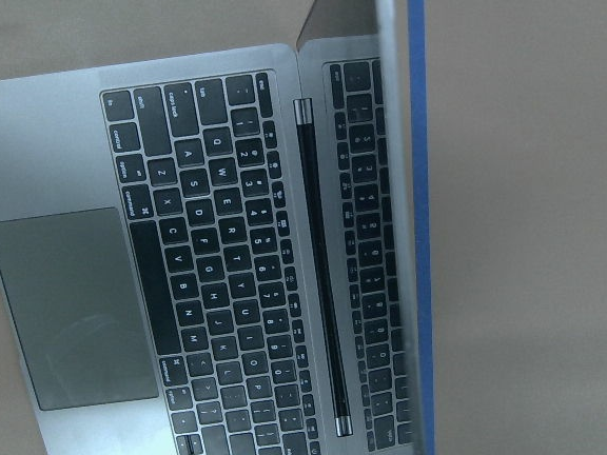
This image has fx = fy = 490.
At what distance from the camera does the spot at <242, 244> appear?
31.8 centimeters.
Checking: how far is the spot at <199, 144> from my camera right now?
30.3 centimeters.
which is nearer, the spot at <551, 368> or the spot at <299, 46>
The spot at <299, 46>.
How far from the camera would you say the spot at <172, 327> is?
33.0 centimeters.
How far does the camera sit from the spot at <337, 439>?
35.9 centimeters.
how far away is the spot at <389, 303> from the camera in this shot
33.9 centimeters.
Measure the spot at <551, 368> to the spot at <172, 327>, straight line.
27.0 centimeters.
